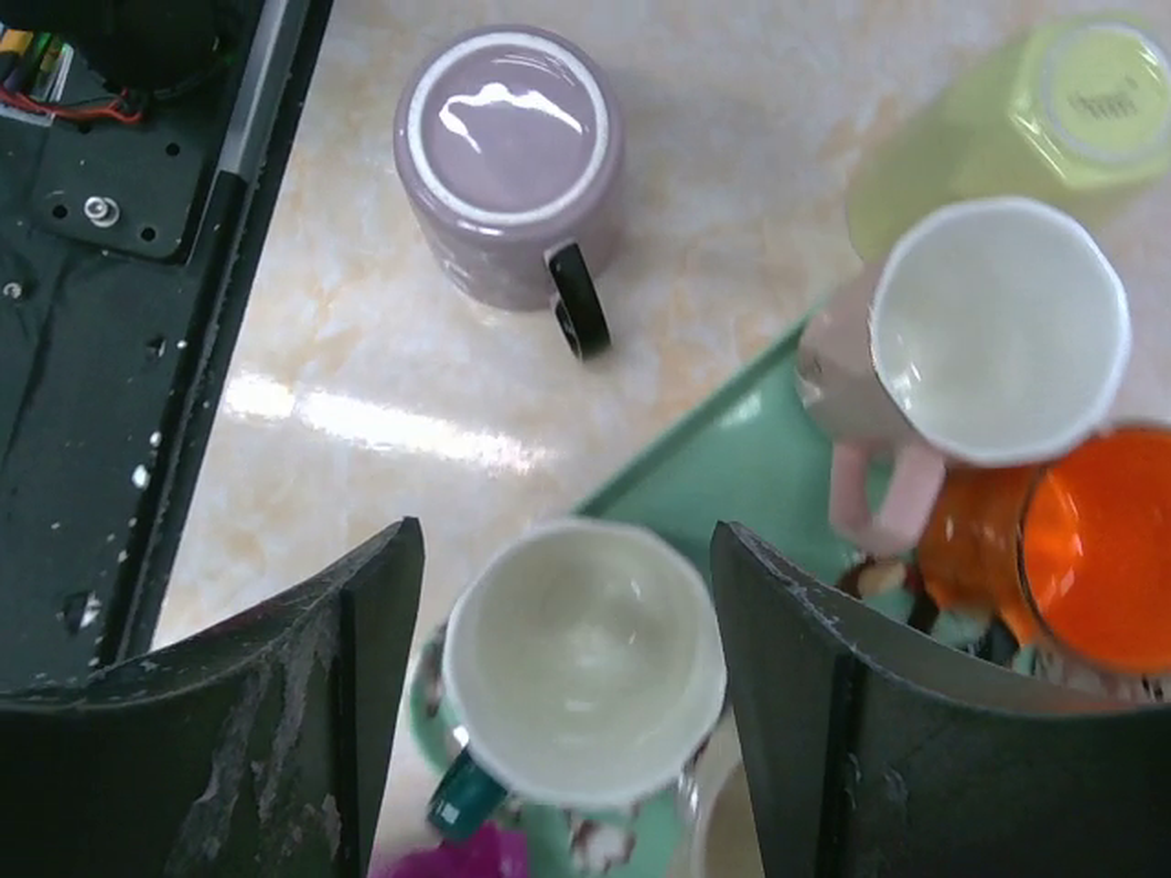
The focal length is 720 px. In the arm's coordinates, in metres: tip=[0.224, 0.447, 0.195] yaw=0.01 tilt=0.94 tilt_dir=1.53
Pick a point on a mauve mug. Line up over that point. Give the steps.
Mauve mug: at (505, 119)
Where the gripper would land: (556, 527)
Gap right in the image: about -0.019 m
Gap up in the image: about 0.140 m
Image right, in the arm's axes = (cos(yaw), sin(yaw)) = (cos(0.01), sin(0.01)) = (1.000, 0.010)
Image up, in the arm's axes = (-sin(yaw), cos(yaw)) = (-0.010, 1.000)
Move = gap right * image right + gap up * image up = -0.019 * (1.000, 0.010) + 0.140 * (-0.010, 1.000) = (-0.020, 0.140) m
Goal = tip + move = (0.224, 0.447) + (-0.020, 0.140) = (0.204, 0.587) m
Distance to move = sqrt((-0.020)^2 + 0.140^2) = 0.141 m
Lined up before moving (within 0.02 m)? 0.141 >= 0.02, so no
